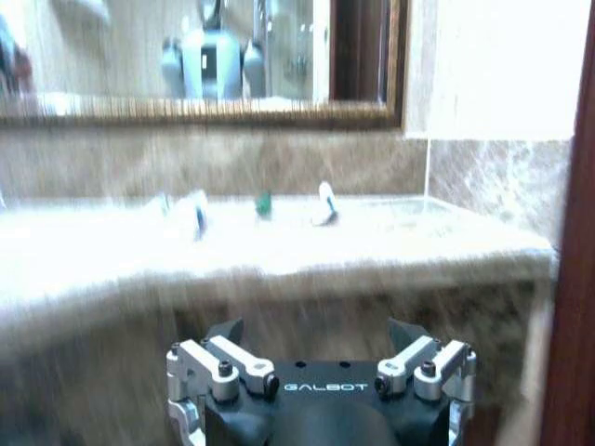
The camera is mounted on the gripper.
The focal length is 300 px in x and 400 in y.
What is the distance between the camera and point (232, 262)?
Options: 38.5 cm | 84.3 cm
38.5 cm
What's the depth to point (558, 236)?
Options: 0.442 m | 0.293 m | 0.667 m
0.442 m
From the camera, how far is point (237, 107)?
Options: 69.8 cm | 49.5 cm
69.8 cm
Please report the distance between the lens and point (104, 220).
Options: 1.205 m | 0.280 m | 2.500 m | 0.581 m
0.581 m
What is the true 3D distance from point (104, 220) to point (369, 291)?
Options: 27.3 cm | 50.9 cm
50.9 cm
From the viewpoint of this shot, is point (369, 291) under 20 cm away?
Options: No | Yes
No
